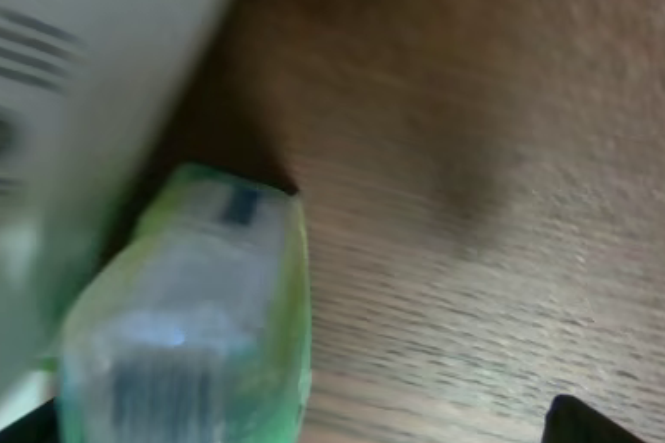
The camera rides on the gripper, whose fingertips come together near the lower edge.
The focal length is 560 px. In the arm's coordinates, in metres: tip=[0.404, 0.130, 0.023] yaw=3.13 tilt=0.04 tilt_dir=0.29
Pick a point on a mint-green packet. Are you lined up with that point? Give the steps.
Mint-green packet: pixel (186, 330)
Spot straight below the gripper: (312, 313)
Offset right in the picture: about -0.014 m
Offset up in the picture: about 0.030 m (as if seen from straight overhead; perspective puts the point's pixel below the landing spot)
Picture right, in the arm's axes = (cos(yaw), sin(yaw)) = (cos(3.13), sin(3.13)) = (-1.000, 0.012)
Picture up, in the arm's axes = (-sin(yaw), cos(yaw)) = (-0.012, -1.000)
Move = offset right * picture right + offset up * picture up = -0.014 * (-1.000, 0.012) + 0.030 * (-0.012, -1.000) = (0.014, -0.030) m
Goal = tip + move = (0.404, 0.130) + (0.014, -0.030) = (0.418, 0.100) m
Length of the move = sqrt(0.014^2 + (-0.030)^2) = 0.033 m
Lined up (within 0.02 m)? 0.033 >= 0.02, so no
